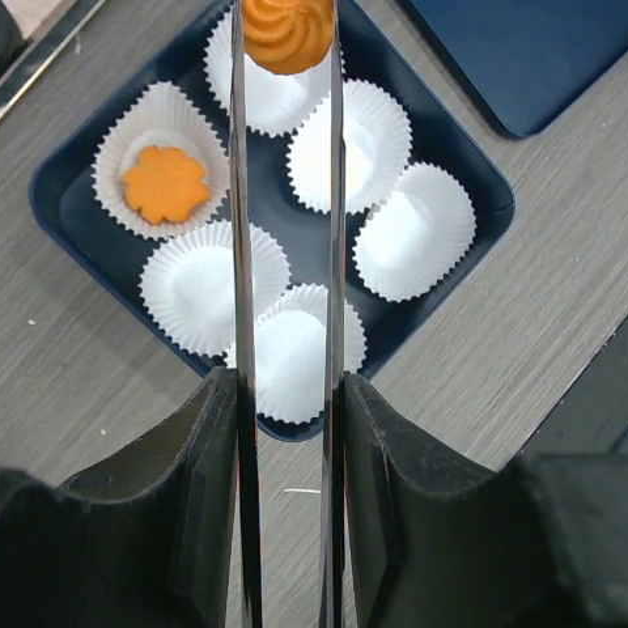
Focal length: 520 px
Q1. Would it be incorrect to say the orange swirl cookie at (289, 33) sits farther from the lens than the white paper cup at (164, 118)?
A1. yes

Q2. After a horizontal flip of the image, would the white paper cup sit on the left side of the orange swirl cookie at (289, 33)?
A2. no

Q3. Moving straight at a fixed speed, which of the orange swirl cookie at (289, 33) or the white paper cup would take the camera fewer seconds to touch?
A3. the orange swirl cookie

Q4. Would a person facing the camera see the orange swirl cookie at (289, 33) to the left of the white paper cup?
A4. yes

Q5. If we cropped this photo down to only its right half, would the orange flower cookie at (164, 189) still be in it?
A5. no

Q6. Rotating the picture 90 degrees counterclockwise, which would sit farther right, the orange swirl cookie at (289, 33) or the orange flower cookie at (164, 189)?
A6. the orange flower cookie

